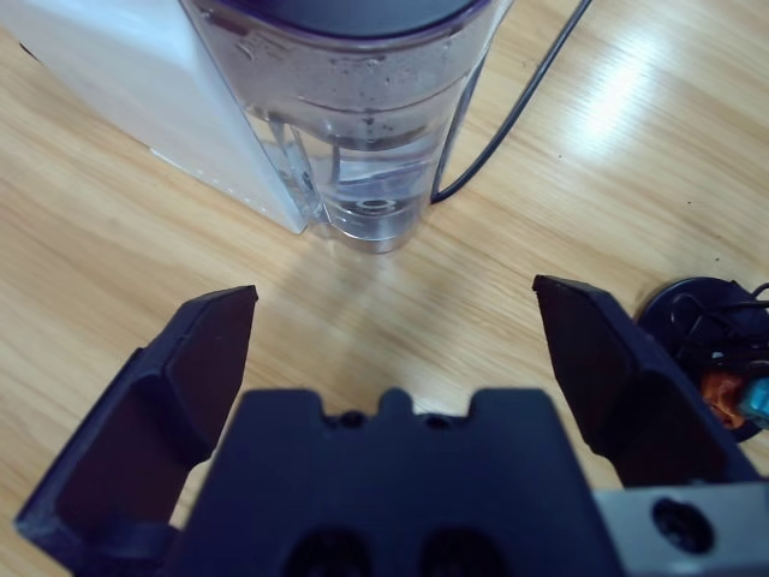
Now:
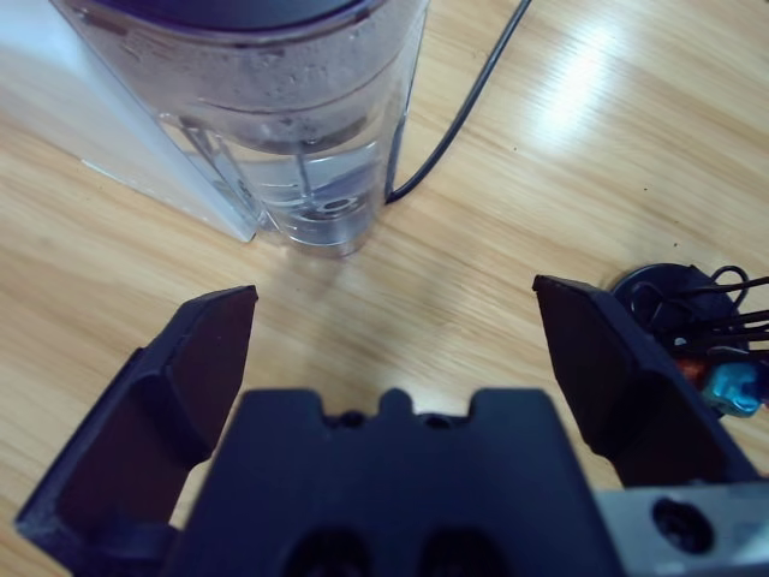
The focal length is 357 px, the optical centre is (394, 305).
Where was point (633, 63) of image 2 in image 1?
[681, 77]
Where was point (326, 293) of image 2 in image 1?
[368, 287]
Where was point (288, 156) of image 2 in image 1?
[358, 153]
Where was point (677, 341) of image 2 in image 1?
[714, 355]
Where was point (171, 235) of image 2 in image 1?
[228, 223]
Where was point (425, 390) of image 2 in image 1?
[459, 385]
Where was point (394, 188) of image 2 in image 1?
[440, 189]
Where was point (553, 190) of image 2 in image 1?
[595, 198]
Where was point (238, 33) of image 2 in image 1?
[350, 40]
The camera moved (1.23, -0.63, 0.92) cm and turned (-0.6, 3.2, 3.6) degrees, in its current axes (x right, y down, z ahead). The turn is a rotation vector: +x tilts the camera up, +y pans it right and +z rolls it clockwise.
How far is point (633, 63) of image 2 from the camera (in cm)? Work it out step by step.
Same point in image 1: (681, 77)
Lens distortion: too large to triangulate
Depth ≈ 27.9 cm
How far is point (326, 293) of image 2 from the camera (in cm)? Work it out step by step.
Same point in image 1: (368, 287)
Lens distortion: small
Without the rotation = (368, 287) rotated by (0.6, -3.2, -3.6) degrees = (347, 285)
Parallax in x = 347 - 326 = 21 px
Pixels from centre = 347 - 394 = -47 px
Depth = (focal length × move right - pixels from centre × move ahead) / parallax = (357 × 1.23 - (-47) × 0.92) / 21 = (439.11 - (-43.24)) / 21 = 482.35 / 21 = 23.0 cm
